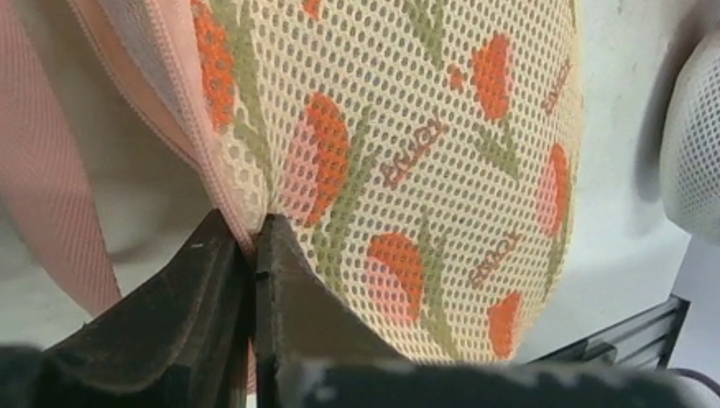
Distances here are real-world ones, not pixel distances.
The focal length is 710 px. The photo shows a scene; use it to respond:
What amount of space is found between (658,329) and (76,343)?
2.449 ft

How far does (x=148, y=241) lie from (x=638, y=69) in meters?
0.351

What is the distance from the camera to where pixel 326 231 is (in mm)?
166

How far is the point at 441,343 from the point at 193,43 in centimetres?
12.4

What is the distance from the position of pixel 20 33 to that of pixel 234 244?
0.068m

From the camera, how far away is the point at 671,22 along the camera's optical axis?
0.459m

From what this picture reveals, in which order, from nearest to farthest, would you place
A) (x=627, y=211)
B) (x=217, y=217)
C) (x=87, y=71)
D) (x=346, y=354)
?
(x=346, y=354), (x=217, y=217), (x=87, y=71), (x=627, y=211)

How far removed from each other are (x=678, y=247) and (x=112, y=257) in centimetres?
61.5

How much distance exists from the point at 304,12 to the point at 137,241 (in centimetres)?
8.3

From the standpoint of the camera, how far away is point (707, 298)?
0.774 m

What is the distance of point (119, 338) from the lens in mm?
79

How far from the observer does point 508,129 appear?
20.7 centimetres

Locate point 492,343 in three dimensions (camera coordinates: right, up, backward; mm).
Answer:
(40, -42, -229)

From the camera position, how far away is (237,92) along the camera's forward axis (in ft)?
0.436

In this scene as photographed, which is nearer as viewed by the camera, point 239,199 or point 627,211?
point 239,199

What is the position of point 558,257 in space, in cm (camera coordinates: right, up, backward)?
(6.4, -1.7, -24.5)

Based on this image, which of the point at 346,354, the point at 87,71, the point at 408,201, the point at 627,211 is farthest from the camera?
the point at 627,211

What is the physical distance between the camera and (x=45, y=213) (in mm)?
163

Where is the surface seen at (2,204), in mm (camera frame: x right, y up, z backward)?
(-82, 0, -155)

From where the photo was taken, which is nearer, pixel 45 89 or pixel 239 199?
pixel 239 199

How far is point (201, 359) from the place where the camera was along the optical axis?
7.8cm

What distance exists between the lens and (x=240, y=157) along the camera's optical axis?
0.431 ft

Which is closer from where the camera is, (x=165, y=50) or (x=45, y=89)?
(x=165, y=50)
